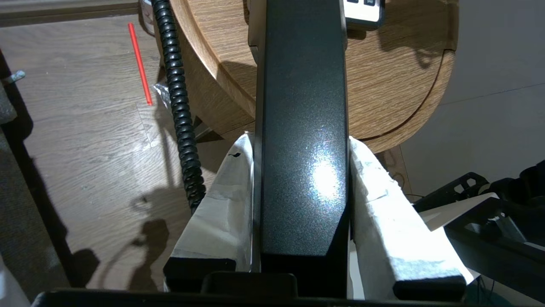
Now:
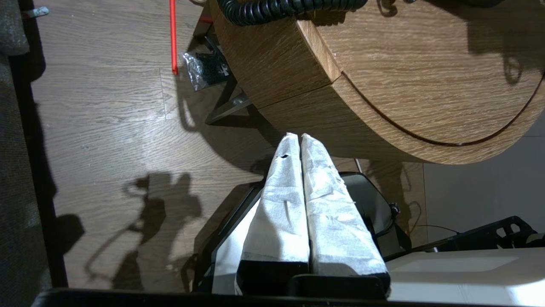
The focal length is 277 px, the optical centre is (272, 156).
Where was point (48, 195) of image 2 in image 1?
[61, 237]
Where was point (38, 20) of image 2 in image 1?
[17, 83]
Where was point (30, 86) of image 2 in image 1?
[23, 144]
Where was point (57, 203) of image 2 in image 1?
[70, 242]
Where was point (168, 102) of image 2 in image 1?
[150, 131]
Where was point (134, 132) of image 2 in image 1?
[125, 165]
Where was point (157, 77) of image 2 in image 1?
[135, 111]
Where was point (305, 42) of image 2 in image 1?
[229, 96]
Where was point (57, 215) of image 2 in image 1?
[72, 252]
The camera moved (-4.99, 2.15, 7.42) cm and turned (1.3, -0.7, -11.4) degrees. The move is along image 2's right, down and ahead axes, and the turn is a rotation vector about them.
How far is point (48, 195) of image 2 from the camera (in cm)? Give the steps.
In image 1: (61, 237)
Lens distortion: small
Without the rotation = (61, 237) rotated by (-1.3, 0.7, 11.4) degrees = (53, 200)
Disparity in x = 53 - 48 = 5 px, too small to triangulate
Depth ≈ 62.6 cm
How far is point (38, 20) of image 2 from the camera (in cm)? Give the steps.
In image 1: (17, 83)
Lens distortion: small
Without the rotation = (17, 83) rotated by (-1.3, 0.7, 11.4) degrees = (43, 43)
Disparity in y = 43 - 20 = 23 px
Pixels from centre = 43 - 156 = -113 px
Depth = (focal length × move down - pixels from centre × move ahead) / disparity = (277 × 2.15 - (-113) × 7.42) / 23 = (595.55 - (-838.46)) / 23 = 1434.01 / 23 = 62.3 cm
